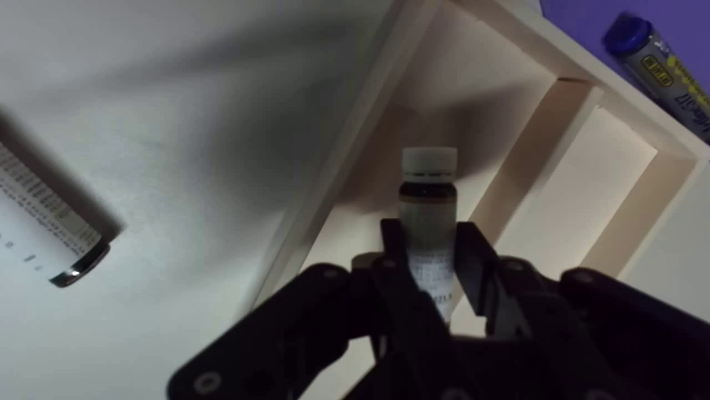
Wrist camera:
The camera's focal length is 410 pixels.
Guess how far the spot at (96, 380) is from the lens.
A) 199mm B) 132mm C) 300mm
A)
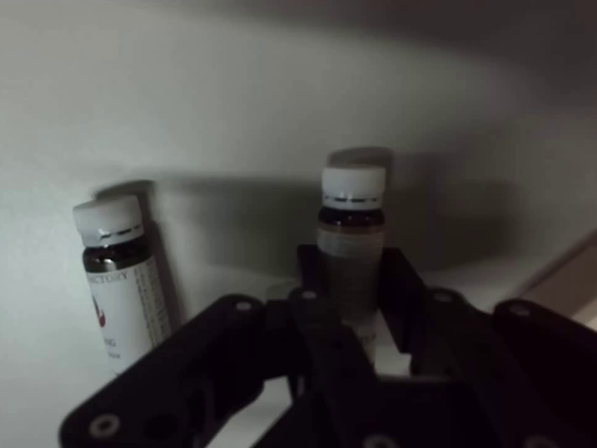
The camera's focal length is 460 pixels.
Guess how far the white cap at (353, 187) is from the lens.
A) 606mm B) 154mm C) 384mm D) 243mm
B)
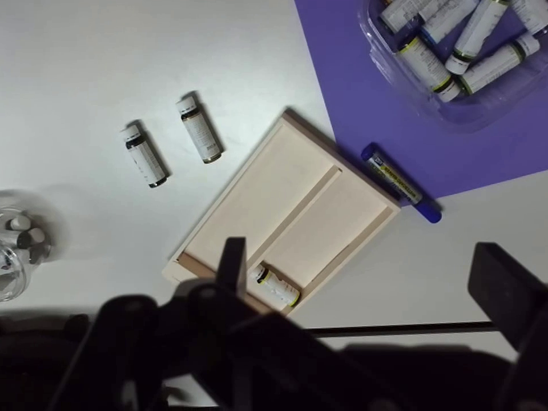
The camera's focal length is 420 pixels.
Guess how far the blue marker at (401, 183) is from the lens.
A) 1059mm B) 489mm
B)
